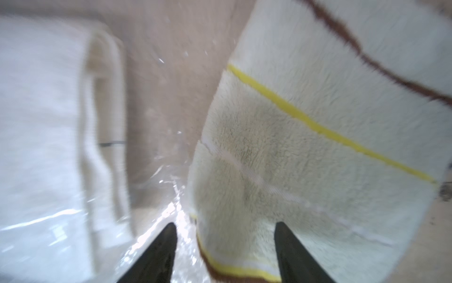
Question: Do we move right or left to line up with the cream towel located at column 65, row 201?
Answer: Left.

